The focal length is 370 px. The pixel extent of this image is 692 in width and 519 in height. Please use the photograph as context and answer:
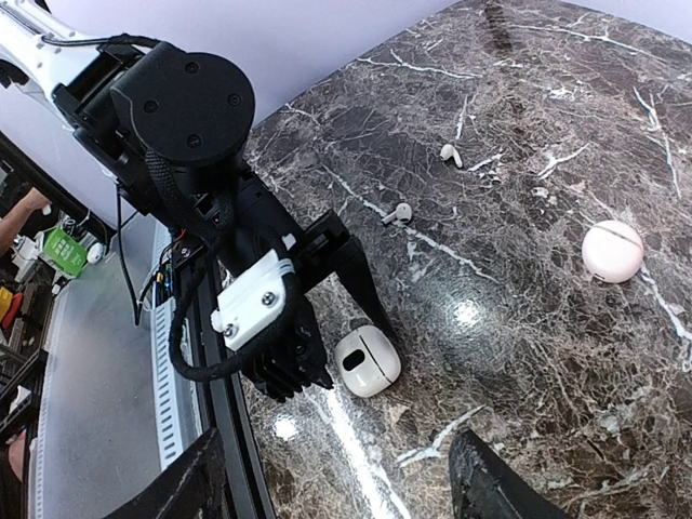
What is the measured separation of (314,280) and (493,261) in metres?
0.155

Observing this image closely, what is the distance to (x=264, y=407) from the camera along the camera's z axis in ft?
1.009

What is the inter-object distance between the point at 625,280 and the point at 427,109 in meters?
0.318

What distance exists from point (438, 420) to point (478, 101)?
361 mm

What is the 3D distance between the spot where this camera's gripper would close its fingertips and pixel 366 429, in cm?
17.9

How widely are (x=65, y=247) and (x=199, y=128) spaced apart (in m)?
0.786

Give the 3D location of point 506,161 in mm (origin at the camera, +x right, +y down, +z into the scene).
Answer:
(168, -97, 331)

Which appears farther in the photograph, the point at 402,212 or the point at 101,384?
the point at 101,384

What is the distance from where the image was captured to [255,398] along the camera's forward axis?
0.317 metres

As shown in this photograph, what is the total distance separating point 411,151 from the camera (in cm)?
40.4

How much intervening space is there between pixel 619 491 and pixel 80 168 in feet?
2.969

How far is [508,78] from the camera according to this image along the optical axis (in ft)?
1.308

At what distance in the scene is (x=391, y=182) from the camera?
39.0 centimetres

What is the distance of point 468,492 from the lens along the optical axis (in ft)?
0.256

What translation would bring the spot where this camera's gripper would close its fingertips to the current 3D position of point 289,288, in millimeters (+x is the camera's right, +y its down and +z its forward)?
(-21, -40, 70)

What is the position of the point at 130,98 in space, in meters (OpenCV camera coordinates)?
(-0.092, -0.072, 0.138)

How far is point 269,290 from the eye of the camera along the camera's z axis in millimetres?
169

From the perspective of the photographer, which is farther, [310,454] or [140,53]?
[310,454]

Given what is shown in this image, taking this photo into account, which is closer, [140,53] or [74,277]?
[140,53]

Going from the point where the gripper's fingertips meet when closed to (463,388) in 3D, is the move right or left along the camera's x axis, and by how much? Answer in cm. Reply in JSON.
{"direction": "right", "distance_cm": 8.9}

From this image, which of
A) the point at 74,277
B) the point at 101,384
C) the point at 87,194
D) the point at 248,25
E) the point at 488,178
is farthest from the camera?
the point at 74,277

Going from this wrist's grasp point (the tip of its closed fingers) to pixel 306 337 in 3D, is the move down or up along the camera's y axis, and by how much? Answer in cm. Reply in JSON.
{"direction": "up", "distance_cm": 1.9}

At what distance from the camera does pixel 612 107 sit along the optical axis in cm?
29.7

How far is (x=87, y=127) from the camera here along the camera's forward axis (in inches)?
7.46

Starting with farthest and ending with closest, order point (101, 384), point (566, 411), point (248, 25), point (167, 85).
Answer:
point (248, 25) → point (101, 384) → point (566, 411) → point (167, 85)

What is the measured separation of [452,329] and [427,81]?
370mm

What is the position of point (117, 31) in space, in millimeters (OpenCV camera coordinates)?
(-381, -398, 483)
